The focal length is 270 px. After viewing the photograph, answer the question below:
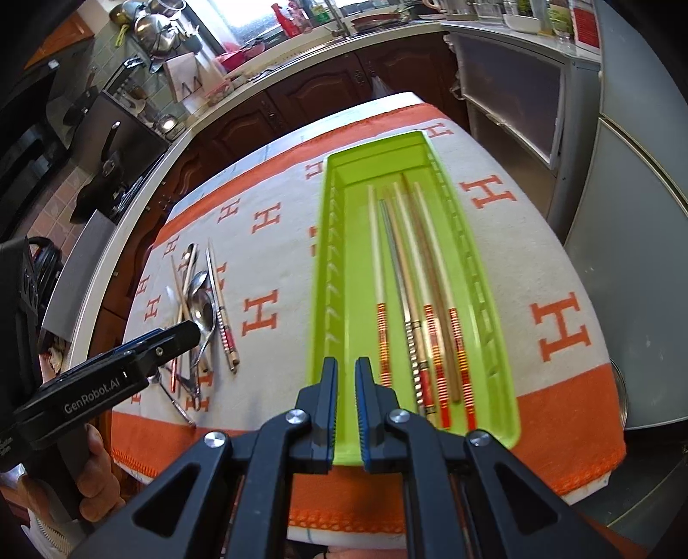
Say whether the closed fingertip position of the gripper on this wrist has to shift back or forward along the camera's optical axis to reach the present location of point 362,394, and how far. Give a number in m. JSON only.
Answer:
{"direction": "back", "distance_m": 0.039}

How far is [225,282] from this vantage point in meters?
0.307

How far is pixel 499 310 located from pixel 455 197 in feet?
0.299

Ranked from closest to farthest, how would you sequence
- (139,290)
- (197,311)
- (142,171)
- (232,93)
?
(197,311), (139,290), (142,171), (232,93)

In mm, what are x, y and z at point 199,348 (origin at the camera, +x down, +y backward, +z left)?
(62, -270, 170)

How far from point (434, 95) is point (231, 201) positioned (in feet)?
3.018

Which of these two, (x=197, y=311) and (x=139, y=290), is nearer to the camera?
(x=197, y=311)

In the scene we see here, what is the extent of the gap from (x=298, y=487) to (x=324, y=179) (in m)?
0.278

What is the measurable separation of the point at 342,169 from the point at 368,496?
0.317 meters

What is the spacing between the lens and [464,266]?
18.6 cm

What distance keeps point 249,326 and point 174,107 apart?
4.046ft

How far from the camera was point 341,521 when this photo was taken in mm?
137

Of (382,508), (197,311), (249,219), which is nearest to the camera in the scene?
(382,508)

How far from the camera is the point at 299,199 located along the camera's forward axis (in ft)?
1.073

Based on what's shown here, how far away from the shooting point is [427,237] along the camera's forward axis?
0.221m

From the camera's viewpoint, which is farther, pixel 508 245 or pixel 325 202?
pixel 325 202

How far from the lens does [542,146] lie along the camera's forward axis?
0.446m

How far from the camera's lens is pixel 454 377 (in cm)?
15.7

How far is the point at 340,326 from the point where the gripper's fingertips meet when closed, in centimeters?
7.5

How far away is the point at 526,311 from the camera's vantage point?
16.0 centimetres

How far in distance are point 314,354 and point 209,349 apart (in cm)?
16.9

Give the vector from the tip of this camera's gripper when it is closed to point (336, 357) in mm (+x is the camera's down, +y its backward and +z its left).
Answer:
(8, -58, 7)

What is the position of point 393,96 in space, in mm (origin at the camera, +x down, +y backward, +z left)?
(-410, -418, -100)

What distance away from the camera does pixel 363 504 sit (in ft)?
0.459

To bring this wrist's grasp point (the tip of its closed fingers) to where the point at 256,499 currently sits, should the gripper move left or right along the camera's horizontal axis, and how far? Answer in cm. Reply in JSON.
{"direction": "left", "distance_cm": 2.0}

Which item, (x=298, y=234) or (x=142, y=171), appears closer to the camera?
(x=298, y=234)

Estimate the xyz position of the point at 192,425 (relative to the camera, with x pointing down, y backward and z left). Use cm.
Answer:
(14.0, -22.5, 16.4)
